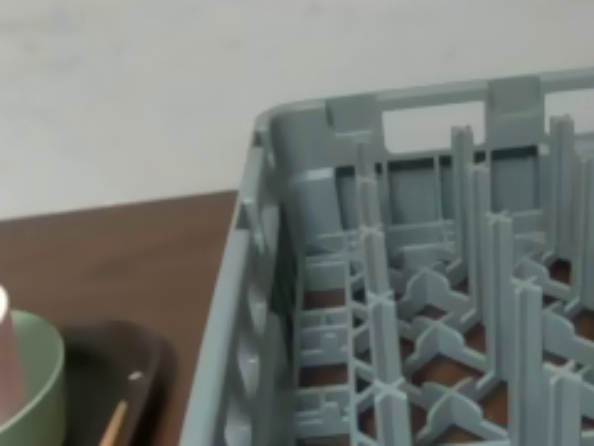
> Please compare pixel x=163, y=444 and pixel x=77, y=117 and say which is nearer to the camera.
Pixel x=163, y=444.
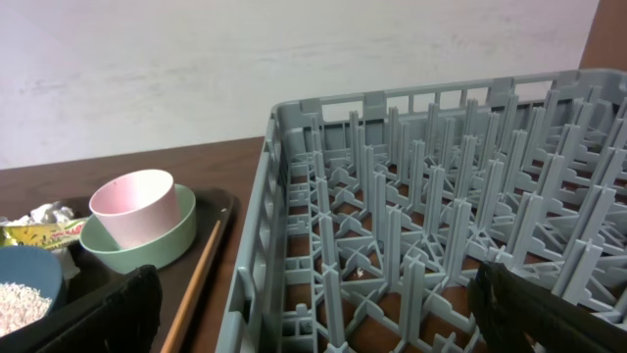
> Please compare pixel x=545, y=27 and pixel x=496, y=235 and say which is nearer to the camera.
Pixel x=496, y=235.
